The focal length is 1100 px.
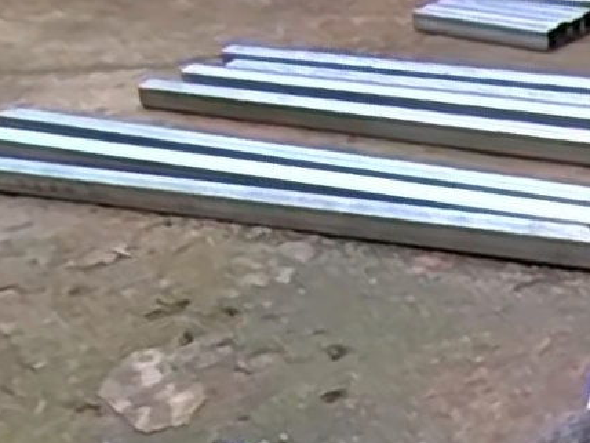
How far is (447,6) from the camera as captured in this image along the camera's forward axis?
114.3cm

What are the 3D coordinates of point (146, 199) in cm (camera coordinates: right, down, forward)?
(-10.6, -1.6, 80.1)

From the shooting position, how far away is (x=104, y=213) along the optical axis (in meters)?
0.801

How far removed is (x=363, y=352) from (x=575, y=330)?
0.120 meters

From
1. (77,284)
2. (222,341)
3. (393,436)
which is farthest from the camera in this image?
(77,284)

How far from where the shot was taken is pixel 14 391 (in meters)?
0.613

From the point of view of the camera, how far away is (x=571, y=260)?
67.0cm

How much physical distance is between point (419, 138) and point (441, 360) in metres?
0.300

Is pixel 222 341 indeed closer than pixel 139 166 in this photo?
Yes

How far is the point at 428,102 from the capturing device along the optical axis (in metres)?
0.892

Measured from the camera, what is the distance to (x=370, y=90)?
93.1 centimetres

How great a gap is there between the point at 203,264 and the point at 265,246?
1.73 inches

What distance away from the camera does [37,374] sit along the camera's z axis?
626mm

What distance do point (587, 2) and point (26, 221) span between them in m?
0.615

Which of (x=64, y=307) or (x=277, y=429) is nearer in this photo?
(x=277, y=429)

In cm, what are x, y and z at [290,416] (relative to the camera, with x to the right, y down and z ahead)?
(-0.3, 10.1, 56.7)

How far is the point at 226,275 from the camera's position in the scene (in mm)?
706

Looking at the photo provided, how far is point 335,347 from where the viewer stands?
62.3 centimetres

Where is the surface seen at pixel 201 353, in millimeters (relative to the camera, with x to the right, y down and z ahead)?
(-53, 76, 630)

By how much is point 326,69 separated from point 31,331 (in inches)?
16.57

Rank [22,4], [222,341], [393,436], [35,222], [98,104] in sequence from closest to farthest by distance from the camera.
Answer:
[393,436]
[222,341]
[35,222]
[98,104]
[22,4]

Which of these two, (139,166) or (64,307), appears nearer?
(64,307)

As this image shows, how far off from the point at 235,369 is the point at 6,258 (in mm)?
227
